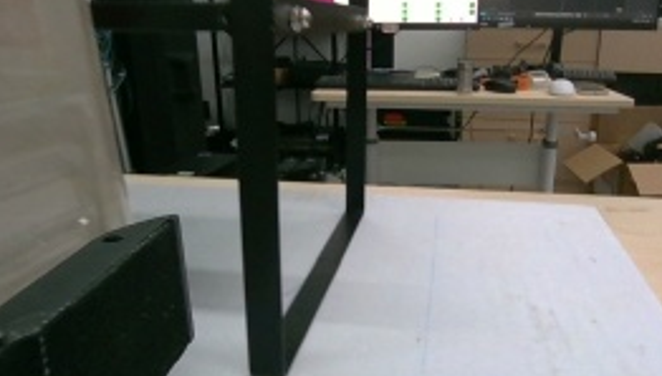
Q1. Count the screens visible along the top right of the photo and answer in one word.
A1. Two

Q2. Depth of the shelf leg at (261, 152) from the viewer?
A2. About 7.8 inches.

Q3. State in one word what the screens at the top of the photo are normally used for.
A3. Displaying

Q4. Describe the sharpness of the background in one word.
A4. Blurry

